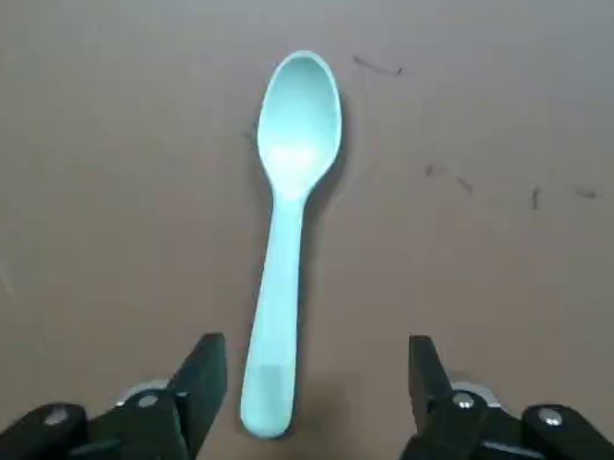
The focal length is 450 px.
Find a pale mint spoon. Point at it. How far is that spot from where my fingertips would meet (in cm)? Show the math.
Where the fingertips would meet: at (319, 350), depth ≈ 15.6 cm
Pale mint spoon: at (287, 225), depth ≈ 17.5 cm
Ahead = object depth − fingertip depth = 17.5 − 15.6 = 1.9 cm
Right of the fingertips ≈ -1.3 cm
Down from the fingertips ≈ -4.2 cm
Distance = √(ahead² + right² + down²) = √(1.9² + (-1.3)² + (-4.2)²) = 4.8 cm
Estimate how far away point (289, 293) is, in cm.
17.7
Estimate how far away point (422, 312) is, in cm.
18.0
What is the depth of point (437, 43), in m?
0.175
